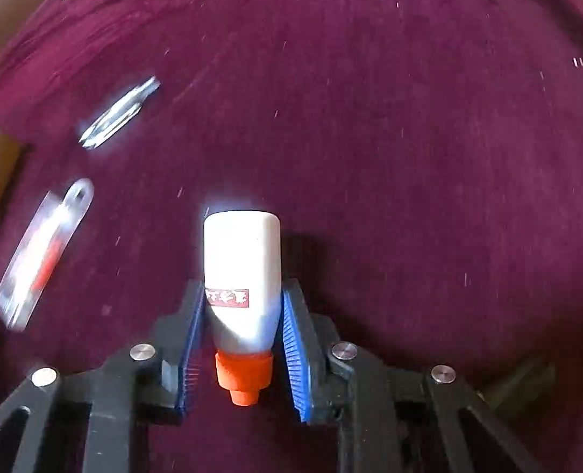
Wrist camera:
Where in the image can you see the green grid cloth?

I can't tell, because I don't see any green grid cloth.

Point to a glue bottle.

column 240, row 280

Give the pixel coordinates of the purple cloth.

column 419, row 146

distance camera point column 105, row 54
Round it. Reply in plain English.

Judging by eye, point column 105, row 54 is 23cm from the camera.

